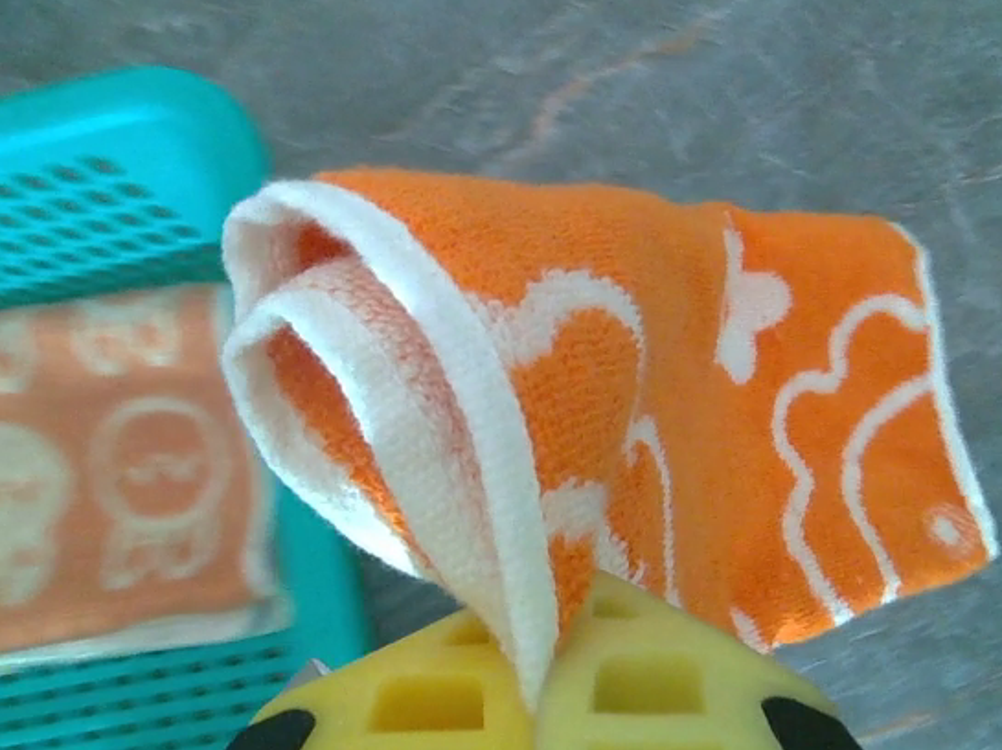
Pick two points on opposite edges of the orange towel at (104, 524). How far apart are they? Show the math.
Real size ≈ 12.1 cm
Edges: (75, 303), (121, 651)
Size in pixels = √((121 - 75)² + (651 - 303)²) = 351 px
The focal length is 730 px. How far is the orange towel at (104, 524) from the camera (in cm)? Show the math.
Depth = focal length × real size / size in pixels = 730 × 12.1 / 351 = 25.2 cm
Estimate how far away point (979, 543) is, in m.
0.223
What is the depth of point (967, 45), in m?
0.274
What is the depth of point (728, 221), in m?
0.230
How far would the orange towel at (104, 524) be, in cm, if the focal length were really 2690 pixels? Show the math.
Depth = focal length × real size / size in pixels = 2690 × 12.1 / 351 = 92.7 cm
